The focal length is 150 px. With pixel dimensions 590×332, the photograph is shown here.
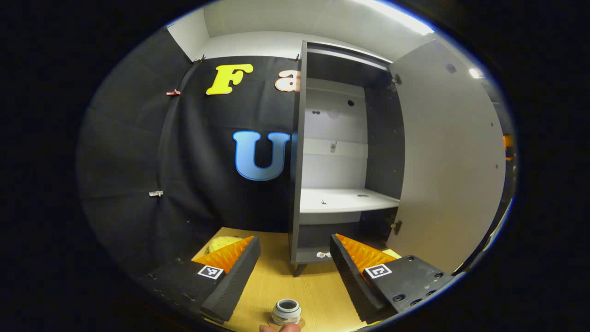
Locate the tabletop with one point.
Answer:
[272,281]

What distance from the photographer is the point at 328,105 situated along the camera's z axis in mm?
633

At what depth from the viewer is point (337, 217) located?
647 mm

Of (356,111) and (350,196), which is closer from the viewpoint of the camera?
(350,196)

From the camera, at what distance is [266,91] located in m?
0.795

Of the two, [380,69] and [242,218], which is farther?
[242,218]

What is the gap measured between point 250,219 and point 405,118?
2.987ft

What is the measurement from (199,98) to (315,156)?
0.849 m

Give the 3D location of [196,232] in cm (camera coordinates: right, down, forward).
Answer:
(-65.1, 49.0, 74.3)

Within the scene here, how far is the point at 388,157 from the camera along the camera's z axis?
1.592 ft

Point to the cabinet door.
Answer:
[454,157]

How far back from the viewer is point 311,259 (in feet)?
1.263

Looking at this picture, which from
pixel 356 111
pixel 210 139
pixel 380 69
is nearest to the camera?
pixel 380 69

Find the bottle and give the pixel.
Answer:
(286, 312)

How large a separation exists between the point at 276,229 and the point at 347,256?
30.52 inches

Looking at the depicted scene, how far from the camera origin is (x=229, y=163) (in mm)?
765

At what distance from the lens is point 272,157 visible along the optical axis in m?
0.785

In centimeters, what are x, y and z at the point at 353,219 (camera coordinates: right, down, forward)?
(30.0, 29.4, 65.0)

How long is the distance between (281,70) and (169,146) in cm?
94.7

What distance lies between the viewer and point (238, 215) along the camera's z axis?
2.530 ft
